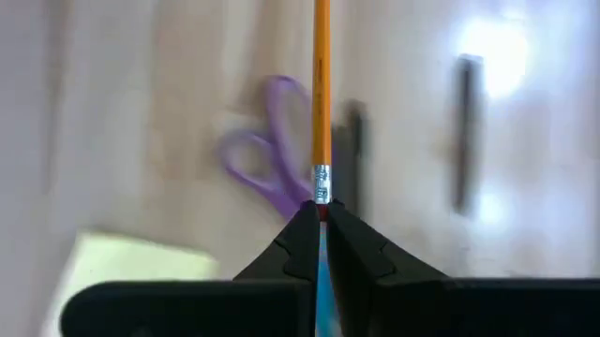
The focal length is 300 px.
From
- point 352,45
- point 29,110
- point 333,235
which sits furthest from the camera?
point 352,45

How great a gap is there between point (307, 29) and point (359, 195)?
136 mm

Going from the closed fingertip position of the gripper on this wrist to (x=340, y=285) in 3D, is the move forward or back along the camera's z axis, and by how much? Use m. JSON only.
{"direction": "back", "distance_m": 0.026}

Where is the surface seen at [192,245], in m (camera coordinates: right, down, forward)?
(-0.072, 0.052, 0.205)

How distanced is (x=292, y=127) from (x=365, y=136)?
2.45 inches

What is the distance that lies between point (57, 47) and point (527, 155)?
0.405m

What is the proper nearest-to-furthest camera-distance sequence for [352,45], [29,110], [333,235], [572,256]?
[333,235], [29,110], [352,45], [572,256]

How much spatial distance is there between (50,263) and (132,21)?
6.22 inches

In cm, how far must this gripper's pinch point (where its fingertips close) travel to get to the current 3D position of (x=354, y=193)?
13.8

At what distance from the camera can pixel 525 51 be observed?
31.2 cm

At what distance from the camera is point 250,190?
0.216 metres

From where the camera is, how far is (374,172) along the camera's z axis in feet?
0.821

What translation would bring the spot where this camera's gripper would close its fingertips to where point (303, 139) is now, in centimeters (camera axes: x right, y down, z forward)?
(-0.8, -4.0, 12.0)

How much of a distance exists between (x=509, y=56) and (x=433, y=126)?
124 millimetres

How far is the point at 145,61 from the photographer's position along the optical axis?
198 mm

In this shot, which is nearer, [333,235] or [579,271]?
[333,235]

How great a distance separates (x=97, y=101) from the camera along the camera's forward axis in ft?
0.619

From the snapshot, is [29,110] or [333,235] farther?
[29,110]

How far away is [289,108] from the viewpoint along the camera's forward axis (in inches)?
8.90

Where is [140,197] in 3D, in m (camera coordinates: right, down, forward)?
(-0.102, 0.019, 0.194)

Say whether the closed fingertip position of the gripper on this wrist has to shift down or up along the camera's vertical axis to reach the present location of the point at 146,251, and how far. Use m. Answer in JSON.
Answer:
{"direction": "down", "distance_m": 0.034}

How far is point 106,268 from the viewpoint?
7.32 inches

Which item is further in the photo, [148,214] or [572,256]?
[572,256]

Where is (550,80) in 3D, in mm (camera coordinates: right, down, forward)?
(269, -95, 323)

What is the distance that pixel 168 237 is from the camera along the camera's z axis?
19.9cm

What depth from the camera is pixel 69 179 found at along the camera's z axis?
183 mm

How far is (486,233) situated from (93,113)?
0.337m
